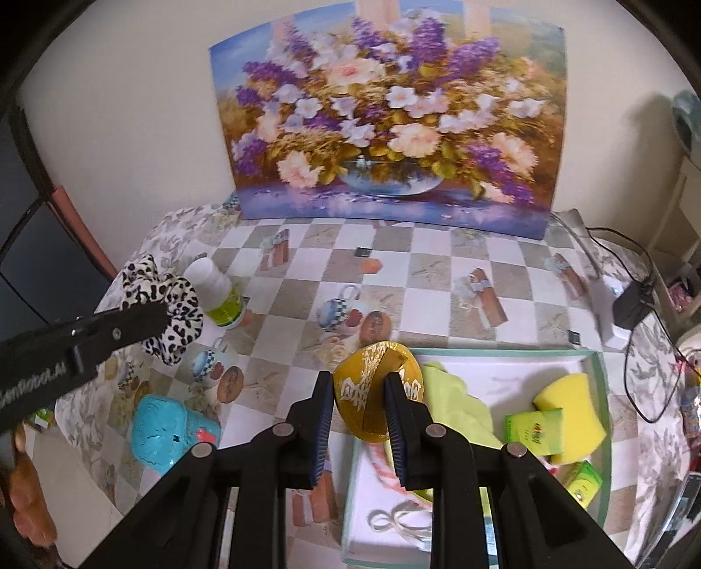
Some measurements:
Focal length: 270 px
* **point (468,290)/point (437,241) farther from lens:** Point (437,241)
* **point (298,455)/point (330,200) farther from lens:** Point (330,200)
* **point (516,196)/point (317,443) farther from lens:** Point (516,196)
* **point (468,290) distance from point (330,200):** 28.0 cm
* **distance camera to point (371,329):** 33.3 cm
